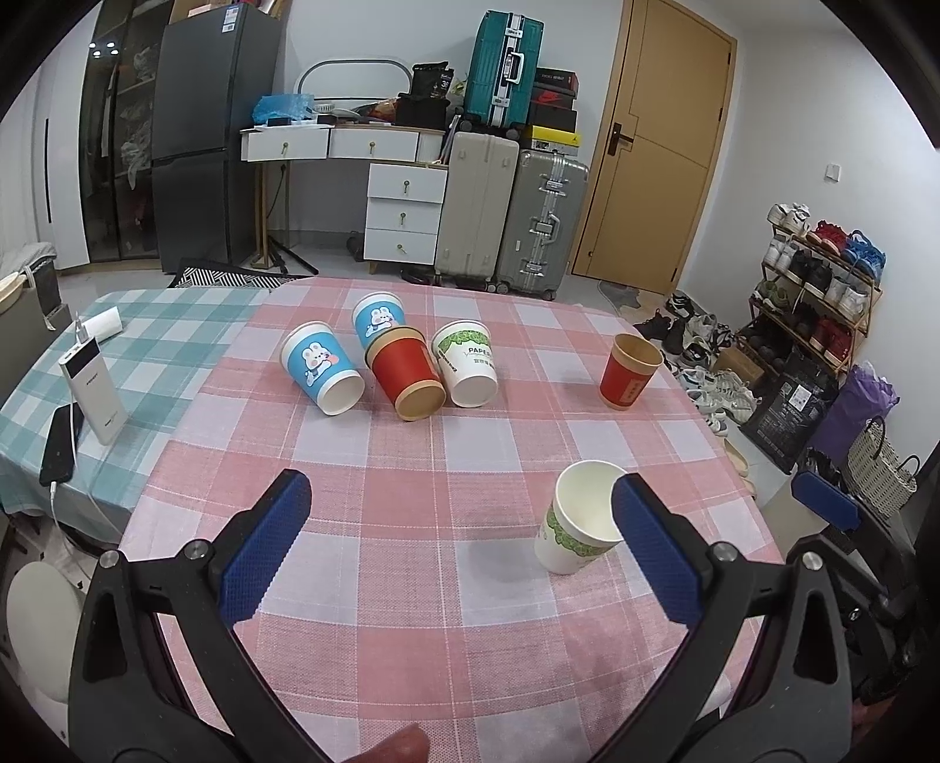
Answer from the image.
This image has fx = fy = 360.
(1) Suppose you list the objects from nearest to farthest relative to the camera. Is the red cup at column 403, row 367 listed later than the white-and-green cup at column 579, row 531?
Solution: Yes
(2) If one person said the blue cup at column 315, row 358 is left of the white-and-green cup at column 579, row 531 and another said the white-and-green cup at column 579, row 531 is left of the blue cup at column 315, row 358, which claim would be wrong, the first claim or the second claim?
Solution: The second claim
(3) Would it be a mistake to describe the white-and-green cup at column 579, row 531 as being to the left of the red cup at column 403, row 367 in this photo?
Solution: Yes
(4) A robot must reject the incorrect claim about distance to the camera. Which does it reject: the red cup at column 403, row 367 is nearer or the white-and-green cup at column 579, row 531 is nearer?
Solution: The red cup is nearer
